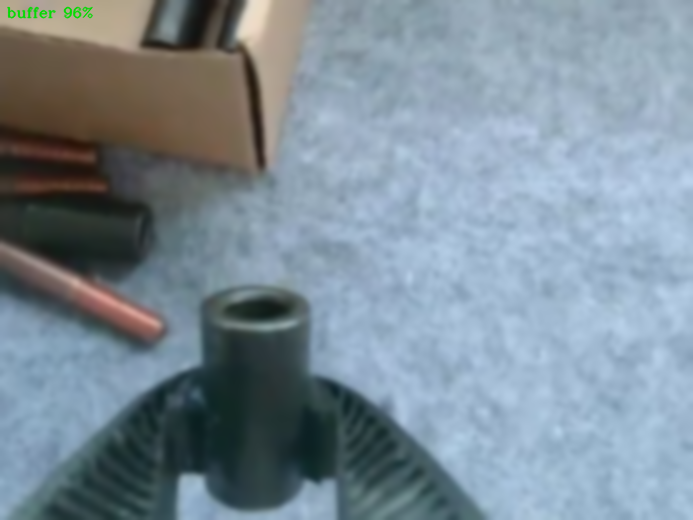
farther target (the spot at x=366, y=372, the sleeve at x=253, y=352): the spot at x=366, y=372
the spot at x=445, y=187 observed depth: 221 mm
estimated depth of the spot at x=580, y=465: 191 mm
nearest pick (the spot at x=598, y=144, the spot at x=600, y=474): the spot at x=600, y=474
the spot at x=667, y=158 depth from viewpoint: 224 mm
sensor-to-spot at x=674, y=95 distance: 231 mm
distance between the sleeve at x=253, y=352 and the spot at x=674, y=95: 193 mm
